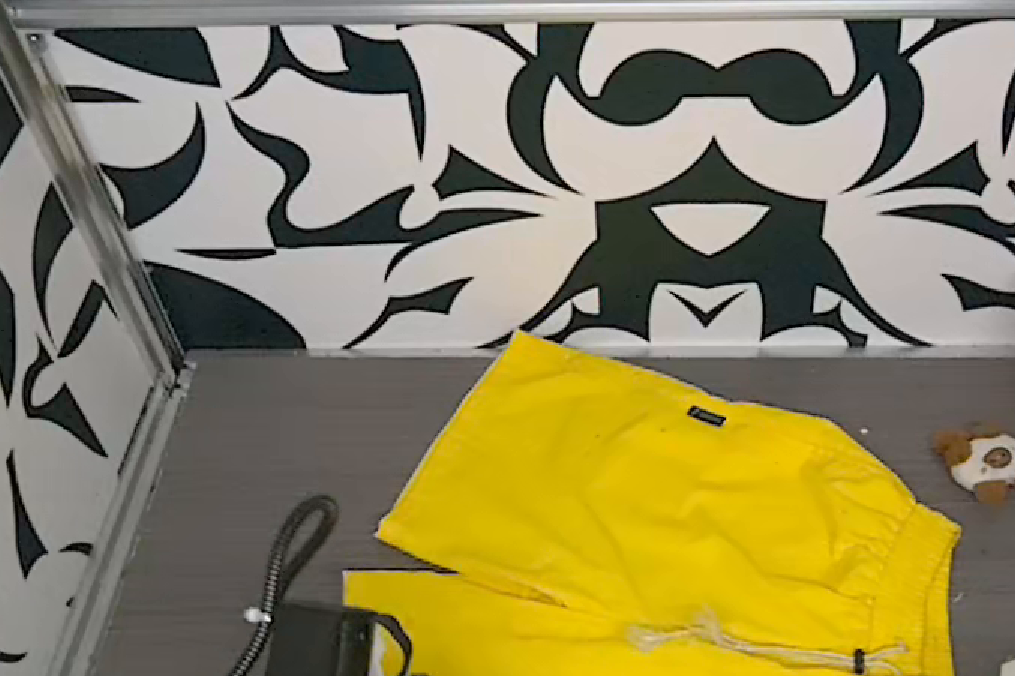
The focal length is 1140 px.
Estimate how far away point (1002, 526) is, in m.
1.092
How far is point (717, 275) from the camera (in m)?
1.205
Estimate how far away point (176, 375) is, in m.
1.265
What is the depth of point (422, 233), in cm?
116.4
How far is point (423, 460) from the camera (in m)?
1.147
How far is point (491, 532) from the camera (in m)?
1.072
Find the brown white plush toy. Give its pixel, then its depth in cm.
(987, 465), 110.9 cm
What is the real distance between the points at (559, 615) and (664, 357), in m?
0.377
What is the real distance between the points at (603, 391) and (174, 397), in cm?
47.7
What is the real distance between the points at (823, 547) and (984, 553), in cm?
15.2
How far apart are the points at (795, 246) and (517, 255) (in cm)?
28.9
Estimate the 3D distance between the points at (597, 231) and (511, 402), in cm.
20.0
